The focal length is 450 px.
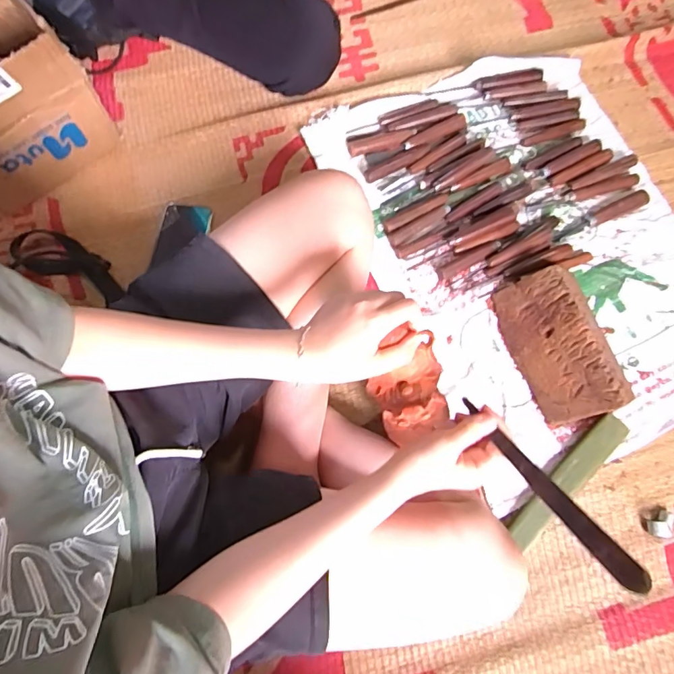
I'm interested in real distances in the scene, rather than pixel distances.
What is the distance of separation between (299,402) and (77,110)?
1.774 feet

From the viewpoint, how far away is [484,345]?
26.28 inches

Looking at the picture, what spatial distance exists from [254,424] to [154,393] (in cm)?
25.4

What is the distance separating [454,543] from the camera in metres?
0.474

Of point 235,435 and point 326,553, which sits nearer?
point 326,553

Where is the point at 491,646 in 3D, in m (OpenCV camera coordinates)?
(0.193, 0.388, 0.567)

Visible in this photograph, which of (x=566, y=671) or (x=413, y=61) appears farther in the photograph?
(x=413, y=61)

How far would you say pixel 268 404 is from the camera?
55.1 cm

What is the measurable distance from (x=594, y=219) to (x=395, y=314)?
49.6 cm

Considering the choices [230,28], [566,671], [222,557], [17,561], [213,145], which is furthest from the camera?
[213,145]

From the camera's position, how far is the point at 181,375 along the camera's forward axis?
1.375 ft

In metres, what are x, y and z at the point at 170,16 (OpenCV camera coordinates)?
(-0.274, -0.529, 0.747)

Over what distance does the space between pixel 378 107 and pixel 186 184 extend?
1.137 feet

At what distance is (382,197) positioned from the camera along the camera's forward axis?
2.425 ft

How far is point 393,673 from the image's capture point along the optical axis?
558 mm

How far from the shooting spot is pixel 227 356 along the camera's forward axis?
409mm

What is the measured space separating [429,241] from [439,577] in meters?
0.464

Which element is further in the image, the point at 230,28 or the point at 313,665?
the point at 230,28

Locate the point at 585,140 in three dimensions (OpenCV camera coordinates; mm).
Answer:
(410, -324, 747)

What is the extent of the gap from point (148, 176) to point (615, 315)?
0.771 metres

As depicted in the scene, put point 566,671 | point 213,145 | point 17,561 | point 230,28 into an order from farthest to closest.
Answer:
point 213,145 > point 230,28 > point 566,671 > point 17,561

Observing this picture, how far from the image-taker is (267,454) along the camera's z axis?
53.3 cm

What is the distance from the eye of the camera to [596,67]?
79.9 cm
